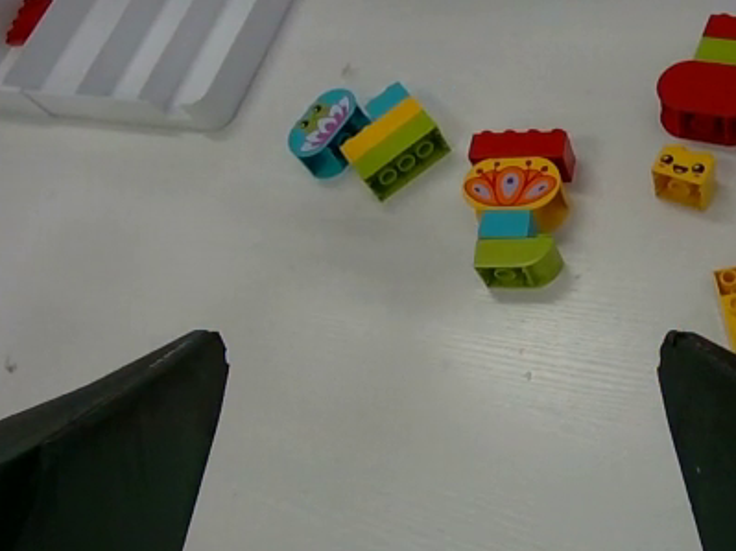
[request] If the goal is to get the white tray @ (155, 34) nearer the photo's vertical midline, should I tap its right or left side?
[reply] left
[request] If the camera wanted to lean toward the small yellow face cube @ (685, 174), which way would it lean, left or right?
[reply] right
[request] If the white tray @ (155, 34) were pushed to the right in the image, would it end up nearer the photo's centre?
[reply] yes
